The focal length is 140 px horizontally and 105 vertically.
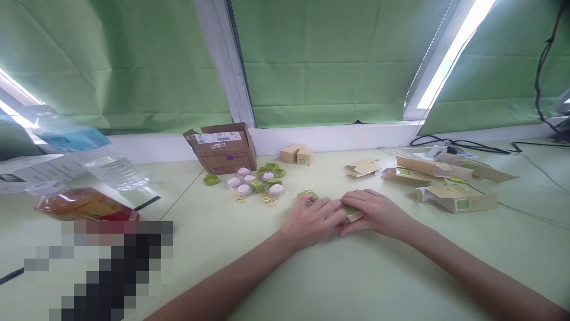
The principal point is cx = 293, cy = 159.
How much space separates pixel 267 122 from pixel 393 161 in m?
0.587

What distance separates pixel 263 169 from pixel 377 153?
526 mm

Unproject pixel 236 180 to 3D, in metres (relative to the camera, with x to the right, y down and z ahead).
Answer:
(-0.176, 0.088, 0.440)

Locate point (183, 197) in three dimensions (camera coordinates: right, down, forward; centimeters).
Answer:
(-32.7, 15.1, 42.6)

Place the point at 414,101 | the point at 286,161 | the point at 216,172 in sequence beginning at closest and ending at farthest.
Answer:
the point at 216,172 → the point at 286,161 → the point at 414,101

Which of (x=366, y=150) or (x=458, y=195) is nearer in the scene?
(x=458, y=195)

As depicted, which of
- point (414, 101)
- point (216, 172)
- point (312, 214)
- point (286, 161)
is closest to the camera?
point (312, 214)

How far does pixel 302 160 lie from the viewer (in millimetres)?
552

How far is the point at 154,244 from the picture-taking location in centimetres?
33.9

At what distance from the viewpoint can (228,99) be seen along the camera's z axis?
1.799 ft

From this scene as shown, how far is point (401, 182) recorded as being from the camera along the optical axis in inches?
17.87

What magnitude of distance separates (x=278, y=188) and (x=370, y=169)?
0.339 meters

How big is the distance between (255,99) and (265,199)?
0.521 meters

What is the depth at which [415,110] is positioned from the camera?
660 millimetres

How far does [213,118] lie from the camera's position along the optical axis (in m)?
0.625

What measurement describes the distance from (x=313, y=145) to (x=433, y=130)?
0.574m

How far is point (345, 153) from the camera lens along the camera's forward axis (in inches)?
26.67

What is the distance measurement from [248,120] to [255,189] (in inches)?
15.46

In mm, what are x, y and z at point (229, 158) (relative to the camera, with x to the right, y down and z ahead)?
(-211, -3, 473)

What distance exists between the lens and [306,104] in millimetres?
641

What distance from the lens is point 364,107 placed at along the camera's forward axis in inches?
26.28

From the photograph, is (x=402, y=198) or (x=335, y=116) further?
(x=335, y=116)

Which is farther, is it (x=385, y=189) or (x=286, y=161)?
(x=286, y=161)
